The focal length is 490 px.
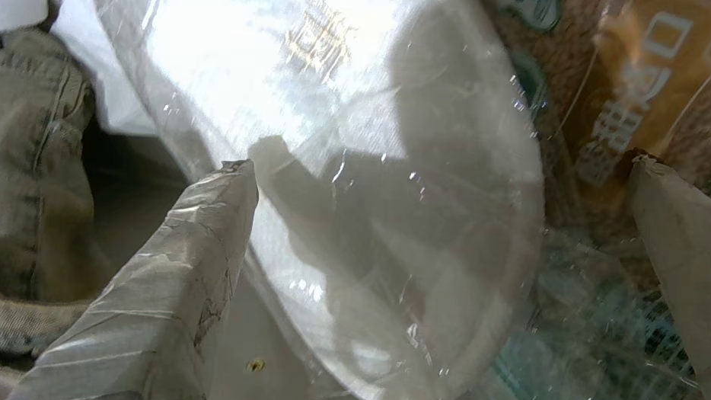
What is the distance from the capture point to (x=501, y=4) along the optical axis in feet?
0.476

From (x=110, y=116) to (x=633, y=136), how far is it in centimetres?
30.1

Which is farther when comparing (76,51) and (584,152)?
(76,51)

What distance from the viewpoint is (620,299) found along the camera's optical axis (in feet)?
0.476

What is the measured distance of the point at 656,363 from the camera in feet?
0.465

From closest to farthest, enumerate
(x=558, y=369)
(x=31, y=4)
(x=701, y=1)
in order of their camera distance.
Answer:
(x=701, y=1), (x=558, y=369), (x=31, y=4)

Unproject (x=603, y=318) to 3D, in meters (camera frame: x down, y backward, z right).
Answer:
(0.038, -0.150, 0.079)

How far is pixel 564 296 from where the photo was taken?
153 millimetres

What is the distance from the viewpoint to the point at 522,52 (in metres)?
0.144

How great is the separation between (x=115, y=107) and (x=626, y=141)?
0.290 metres

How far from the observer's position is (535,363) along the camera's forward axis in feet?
0.534

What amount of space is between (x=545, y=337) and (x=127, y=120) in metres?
0.270

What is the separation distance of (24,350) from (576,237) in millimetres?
232

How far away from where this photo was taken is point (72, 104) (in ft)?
1.005

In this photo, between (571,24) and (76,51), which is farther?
(76,51)

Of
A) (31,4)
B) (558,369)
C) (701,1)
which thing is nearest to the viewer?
(701,1)

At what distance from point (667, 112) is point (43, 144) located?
29.8 centimetres

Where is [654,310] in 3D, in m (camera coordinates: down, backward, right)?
(0.033, -0.139, 0.090)

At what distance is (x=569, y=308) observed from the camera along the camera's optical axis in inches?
6.05

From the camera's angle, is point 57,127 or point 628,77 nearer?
point 628,77

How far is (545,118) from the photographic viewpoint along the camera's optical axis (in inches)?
5.64

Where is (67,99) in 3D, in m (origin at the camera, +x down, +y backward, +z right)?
(-0.058, -0.303, -0.167)

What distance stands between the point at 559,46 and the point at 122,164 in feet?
1.027
